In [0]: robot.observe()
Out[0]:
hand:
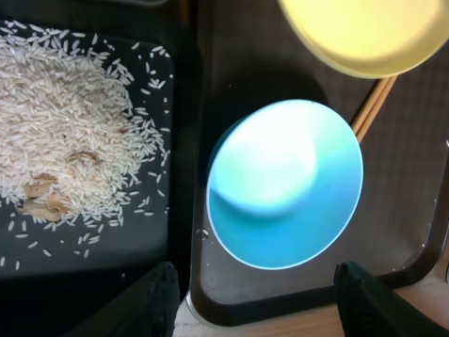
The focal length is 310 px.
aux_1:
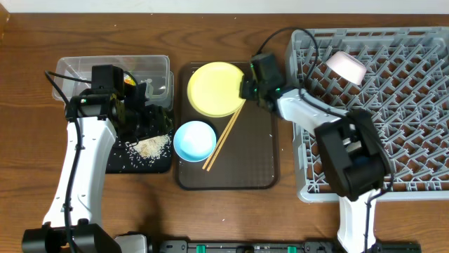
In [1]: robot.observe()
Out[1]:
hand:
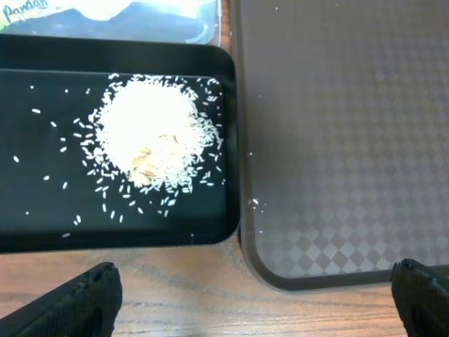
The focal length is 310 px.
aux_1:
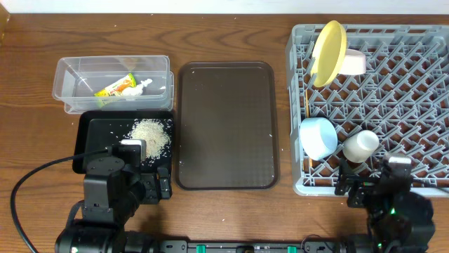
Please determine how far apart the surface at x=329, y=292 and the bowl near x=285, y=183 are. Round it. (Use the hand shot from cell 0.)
Roughly 14 cm.
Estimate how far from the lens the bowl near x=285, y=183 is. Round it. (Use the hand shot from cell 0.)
Close to 25 cm.
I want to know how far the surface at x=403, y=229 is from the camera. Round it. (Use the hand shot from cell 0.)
Its depth is about 32 cm.
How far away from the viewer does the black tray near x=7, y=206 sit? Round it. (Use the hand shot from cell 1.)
Estimated at 28 cm.
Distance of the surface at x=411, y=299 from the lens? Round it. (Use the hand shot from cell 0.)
Estimated at 36 cm.
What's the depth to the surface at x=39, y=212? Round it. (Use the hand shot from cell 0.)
Roughly 20 cm.
